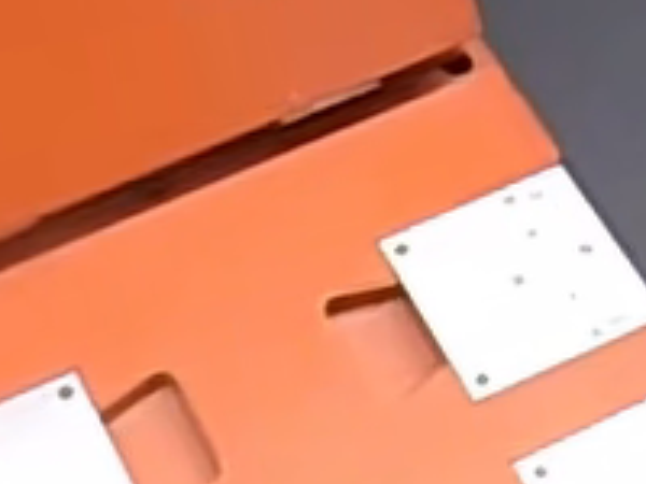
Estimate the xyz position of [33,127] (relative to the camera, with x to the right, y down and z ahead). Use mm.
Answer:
(-61, -24, 394)

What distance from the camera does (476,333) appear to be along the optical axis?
1.304 ft

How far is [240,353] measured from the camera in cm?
39.6

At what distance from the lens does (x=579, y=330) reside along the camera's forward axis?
400 millimetres

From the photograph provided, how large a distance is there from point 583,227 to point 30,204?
4.76 inches

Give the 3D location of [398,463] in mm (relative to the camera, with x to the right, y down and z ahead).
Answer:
(16, 45, 382)

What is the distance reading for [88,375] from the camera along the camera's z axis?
15.44 inches

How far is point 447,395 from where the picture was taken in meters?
0.390

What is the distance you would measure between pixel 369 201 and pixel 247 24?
0.048 meters

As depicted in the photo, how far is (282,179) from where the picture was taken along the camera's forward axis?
416 millimetres

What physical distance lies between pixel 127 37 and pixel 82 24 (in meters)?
0.010

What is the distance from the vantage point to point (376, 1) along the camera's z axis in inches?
16.10

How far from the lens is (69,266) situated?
0.407 metres

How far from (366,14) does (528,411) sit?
94mm

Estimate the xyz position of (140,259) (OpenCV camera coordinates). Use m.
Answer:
(-0.040, 0.004, 0.407)

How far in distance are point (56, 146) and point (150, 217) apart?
28 millimetres

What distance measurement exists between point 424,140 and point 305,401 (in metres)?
0.070

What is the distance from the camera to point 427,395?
1.279 ft
